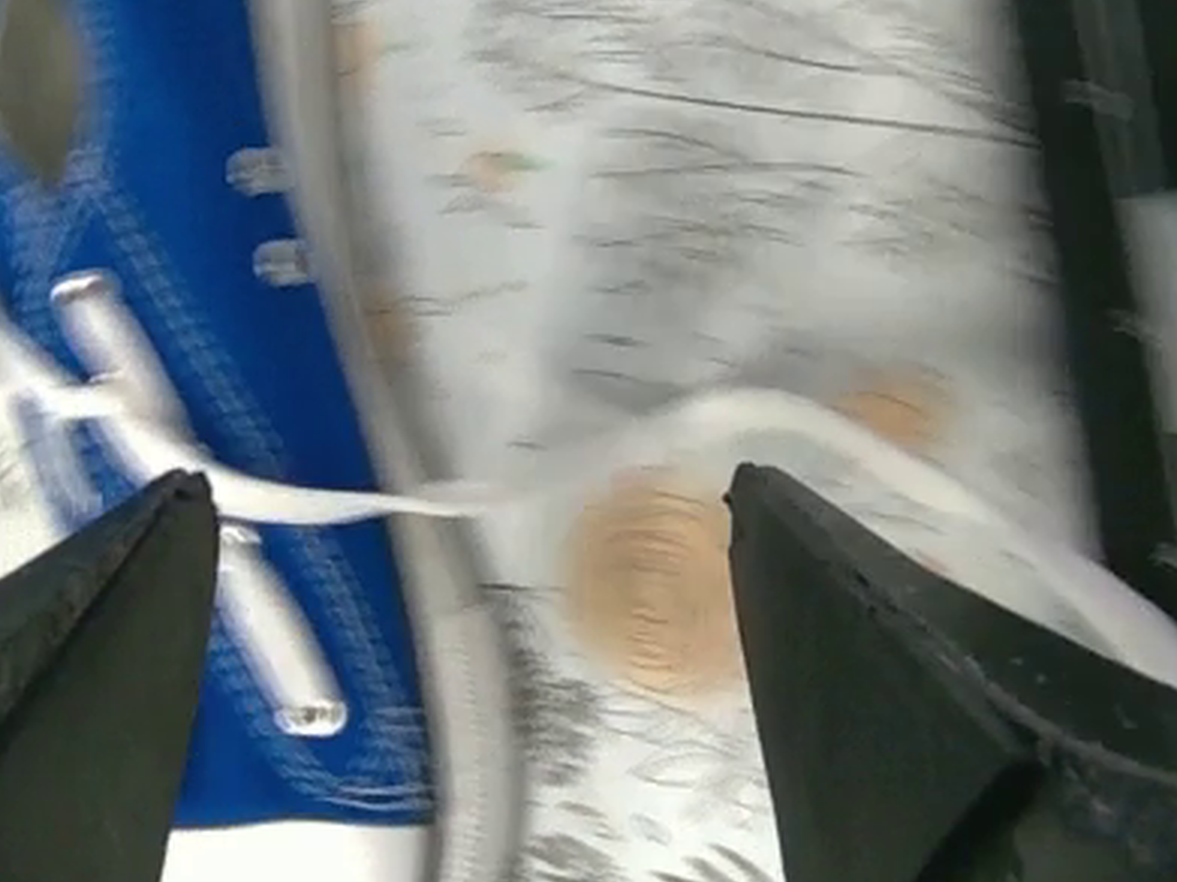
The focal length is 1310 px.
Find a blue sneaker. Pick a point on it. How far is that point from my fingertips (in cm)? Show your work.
Where the fingertips would meet: pixel (468, 494), depth ≈ 14.9 cm
Blue sneaker: pixel (158, 185), depth ≈ 23.0 cm
Forward = object depth - fingertip depth = 23.0 - 14.9 = 8.1 cm
Right of the fingertips ≈ -5.5 cm
Down from the fingertips ≈ -4.4 cm
Total distance = √(forward² + right² + down²) = √(8.1² + (-5.5)² + (-4.4)²) = 10.7 cm
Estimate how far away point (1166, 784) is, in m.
0.058
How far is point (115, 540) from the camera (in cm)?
11.7
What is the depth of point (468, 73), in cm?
26.3
